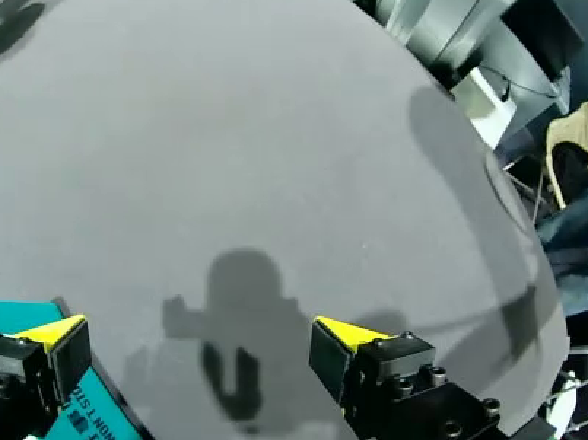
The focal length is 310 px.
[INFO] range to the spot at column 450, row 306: 0.345 m
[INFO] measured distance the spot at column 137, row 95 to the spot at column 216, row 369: 0.324 m
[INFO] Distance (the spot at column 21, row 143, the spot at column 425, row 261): 0.522 m
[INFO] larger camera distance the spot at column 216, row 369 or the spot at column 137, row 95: The spot at column 137, row 95
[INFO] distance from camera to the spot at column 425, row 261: 0.349 m
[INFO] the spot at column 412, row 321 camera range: 0.328 m
